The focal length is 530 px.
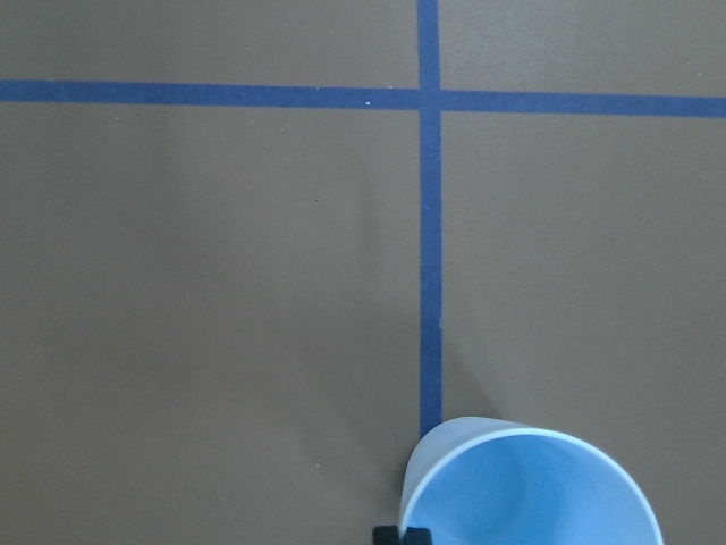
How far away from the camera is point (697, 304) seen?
245 mm

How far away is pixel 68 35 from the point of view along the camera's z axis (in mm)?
238

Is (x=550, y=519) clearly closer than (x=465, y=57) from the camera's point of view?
Yes

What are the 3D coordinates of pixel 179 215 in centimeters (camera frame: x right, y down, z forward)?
(-8.2, -2.7, 23.6)

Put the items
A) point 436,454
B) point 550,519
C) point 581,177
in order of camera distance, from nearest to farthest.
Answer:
point 436,454
point 550,519
point 581,177

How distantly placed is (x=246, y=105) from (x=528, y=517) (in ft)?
0.725

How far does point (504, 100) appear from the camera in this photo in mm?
247

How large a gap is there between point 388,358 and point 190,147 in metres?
0.131

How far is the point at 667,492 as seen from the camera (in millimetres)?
238

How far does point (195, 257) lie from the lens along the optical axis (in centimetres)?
23.5

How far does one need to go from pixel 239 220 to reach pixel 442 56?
12.2 cm

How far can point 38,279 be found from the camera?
0.757ft

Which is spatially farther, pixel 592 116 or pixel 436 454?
pixel 592 116

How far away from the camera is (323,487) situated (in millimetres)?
231

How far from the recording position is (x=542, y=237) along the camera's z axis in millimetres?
243

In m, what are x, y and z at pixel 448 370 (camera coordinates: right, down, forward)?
(0.039, 0.043, 0.237)

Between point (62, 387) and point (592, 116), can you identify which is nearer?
point (62, 387)

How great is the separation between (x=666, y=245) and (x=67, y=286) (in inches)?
10.74

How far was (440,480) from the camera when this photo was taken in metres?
0.234

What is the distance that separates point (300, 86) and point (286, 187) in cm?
4.7

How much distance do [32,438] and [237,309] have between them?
0.103 meters

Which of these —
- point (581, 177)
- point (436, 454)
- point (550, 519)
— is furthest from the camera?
point (581, 177)

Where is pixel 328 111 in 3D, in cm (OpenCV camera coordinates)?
(-1.6, -7.5, 24.2)
